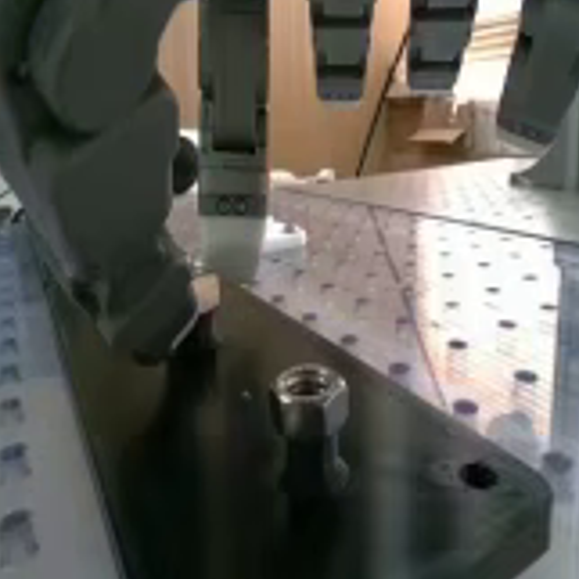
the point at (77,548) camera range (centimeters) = 9.1
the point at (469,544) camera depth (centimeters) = 7.6
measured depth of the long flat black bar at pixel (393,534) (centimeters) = 7.9
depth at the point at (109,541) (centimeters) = 9.0
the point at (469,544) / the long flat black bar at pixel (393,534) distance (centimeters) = 1.1
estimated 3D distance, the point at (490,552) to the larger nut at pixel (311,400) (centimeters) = 3.3
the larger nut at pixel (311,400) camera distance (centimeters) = 8.4
